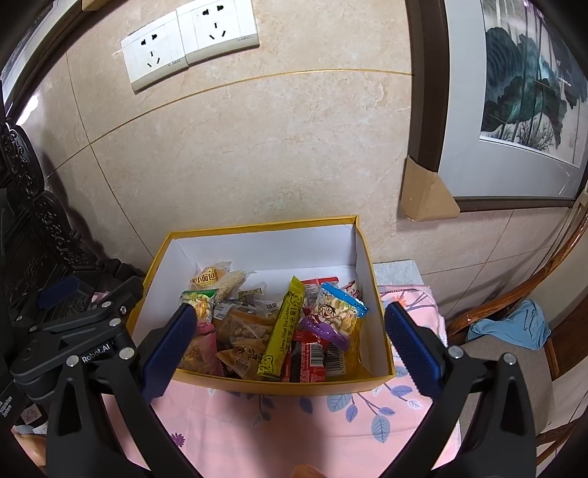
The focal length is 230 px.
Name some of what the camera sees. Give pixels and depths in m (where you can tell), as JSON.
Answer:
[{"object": "blue-topped biscuit bag", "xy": [336, 307], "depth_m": 0.280}, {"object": "small bread pack", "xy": [208, 278], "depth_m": 0.374}, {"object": "long yellow cracker stick", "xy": [285, 327], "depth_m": 0.256}, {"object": "framed painting", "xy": [522, 92]}, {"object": "blue cloth", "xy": [515, 327]}, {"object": "pink cloth", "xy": [294, 430], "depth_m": 0.219}]

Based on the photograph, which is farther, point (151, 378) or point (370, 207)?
point (370, 207)

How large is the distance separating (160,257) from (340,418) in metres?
0.37

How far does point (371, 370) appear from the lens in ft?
0.74

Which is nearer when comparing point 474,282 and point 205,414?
point 205,414

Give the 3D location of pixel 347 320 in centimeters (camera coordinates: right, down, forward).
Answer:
(6.9, 10.0, 26.6)

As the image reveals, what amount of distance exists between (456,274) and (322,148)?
469 mm

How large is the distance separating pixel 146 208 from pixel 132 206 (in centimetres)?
3.3

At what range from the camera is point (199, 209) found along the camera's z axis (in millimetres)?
331

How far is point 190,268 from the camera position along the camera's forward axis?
414mm

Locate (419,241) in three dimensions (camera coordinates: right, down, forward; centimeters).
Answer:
(24.2, 0.2, 38.0)

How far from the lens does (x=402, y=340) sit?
0.260ft

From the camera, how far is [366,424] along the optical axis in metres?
0.21

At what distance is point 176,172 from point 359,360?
35.6 cm

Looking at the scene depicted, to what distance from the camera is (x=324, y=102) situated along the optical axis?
0.736 feet

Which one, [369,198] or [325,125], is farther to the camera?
[369,198]

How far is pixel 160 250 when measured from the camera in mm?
332

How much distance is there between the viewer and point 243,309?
30.5 centimetres
